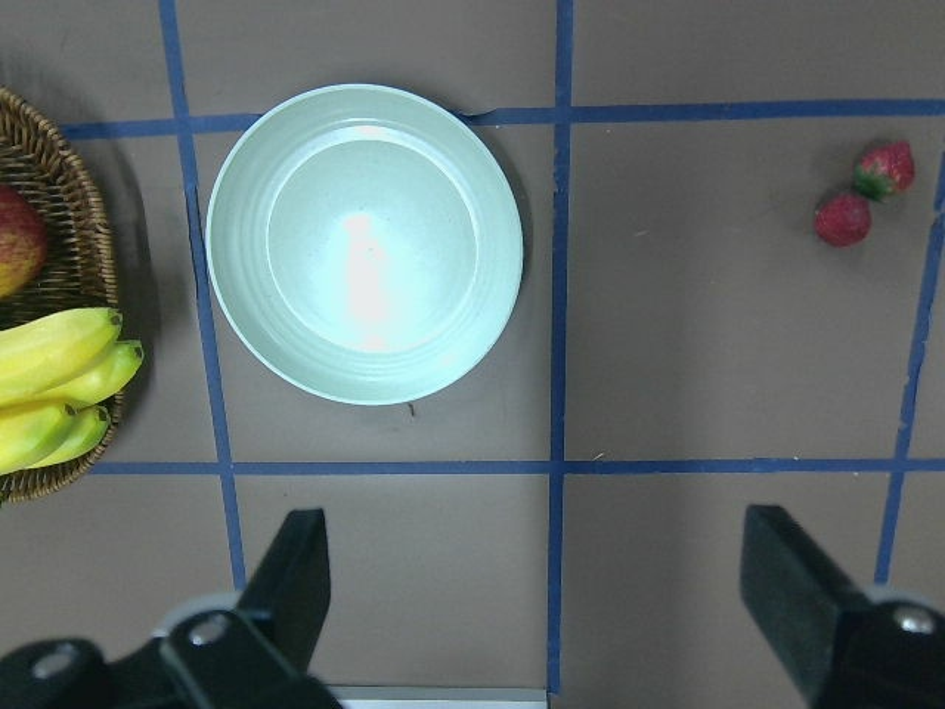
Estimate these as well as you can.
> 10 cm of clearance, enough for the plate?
no
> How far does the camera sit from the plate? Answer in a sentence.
The z-distance from the camera to the plate is 44.0 cm.
